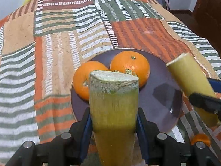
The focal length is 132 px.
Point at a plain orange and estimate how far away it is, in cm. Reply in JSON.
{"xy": [129, 66], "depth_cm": 20.1}
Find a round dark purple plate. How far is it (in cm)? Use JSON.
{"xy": [165, 98], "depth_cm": 22.0}
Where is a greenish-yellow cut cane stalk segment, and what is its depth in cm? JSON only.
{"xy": [113, 121], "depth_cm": 8.8}
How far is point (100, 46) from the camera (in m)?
0.296
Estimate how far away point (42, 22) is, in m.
0.316
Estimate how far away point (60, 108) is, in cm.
21.0
